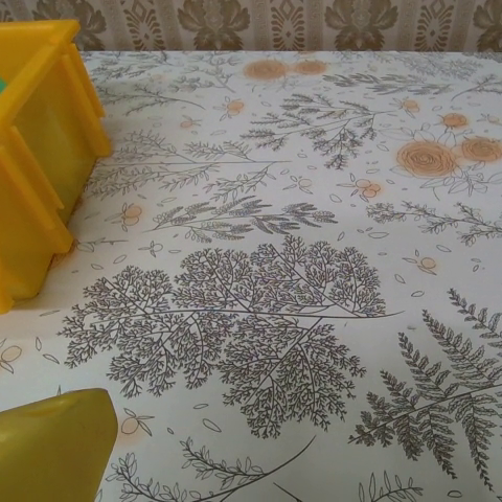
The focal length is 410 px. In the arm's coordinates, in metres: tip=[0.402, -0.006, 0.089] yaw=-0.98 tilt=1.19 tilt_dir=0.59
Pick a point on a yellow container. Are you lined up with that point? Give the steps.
Yellow container: at (41, 138)
Going straight down, the gripper lands at: (320, 489)
Offset right in the picture ≈ -0.140 m
Offset up in the picture ≈ 0.150 m
Picture right, in the arm's axes = (cos(yaw), sin(yaw)) = (cos(-0.98), sin(-0.98)) = (0.557, -0.830)
Picture up, in the arm's axes = (-sin(yaw), cos(yaw)) = (0.830, 0.557)
Move = offset right · picture right + offset up · picture up = -0.140 · (0.557, -0.830) + 0.150 · (0.830, 0.557) = (0.047, 0.200) m
Target = tip + move = (0.402, -0.006) + (0.047, 0.200) = (0.449, 0.194) m
Length of the move = √(0.047² + 0.200²) = 0.205 m
Lined up (within 0.02 m)? 0.205 ≥ 0.02, so no
